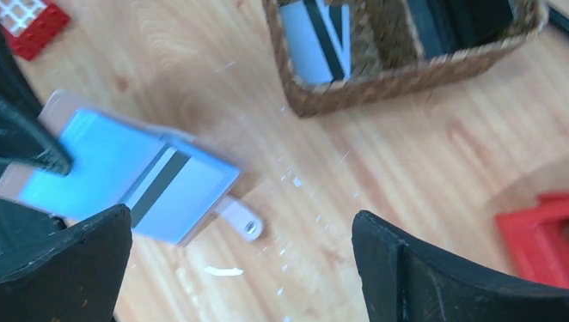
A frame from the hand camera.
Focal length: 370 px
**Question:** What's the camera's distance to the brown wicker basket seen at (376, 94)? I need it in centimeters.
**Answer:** 32.3 cm.

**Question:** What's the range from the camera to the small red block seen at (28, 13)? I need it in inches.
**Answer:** 13.5 in.

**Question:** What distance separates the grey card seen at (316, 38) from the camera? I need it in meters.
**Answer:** 0.357 m.

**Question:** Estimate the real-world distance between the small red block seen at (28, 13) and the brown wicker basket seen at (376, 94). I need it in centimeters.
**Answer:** 34.1 cm.

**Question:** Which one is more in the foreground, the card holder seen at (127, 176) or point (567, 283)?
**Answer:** The card holder seen at (127, 176).

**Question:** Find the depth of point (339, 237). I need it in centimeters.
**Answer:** 33.8 cm.

